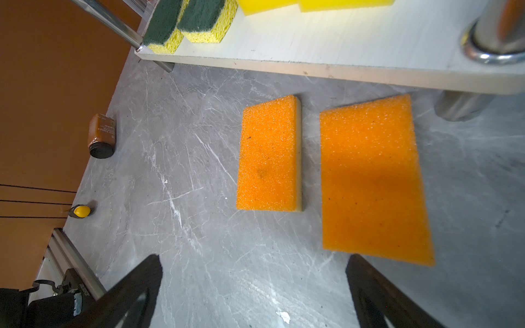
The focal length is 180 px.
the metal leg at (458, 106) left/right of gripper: right
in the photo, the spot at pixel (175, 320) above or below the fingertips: below
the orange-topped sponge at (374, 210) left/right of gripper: right
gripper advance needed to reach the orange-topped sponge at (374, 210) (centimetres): 4.3
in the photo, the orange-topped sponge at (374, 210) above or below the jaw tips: above
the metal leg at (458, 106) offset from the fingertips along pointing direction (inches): 2.6
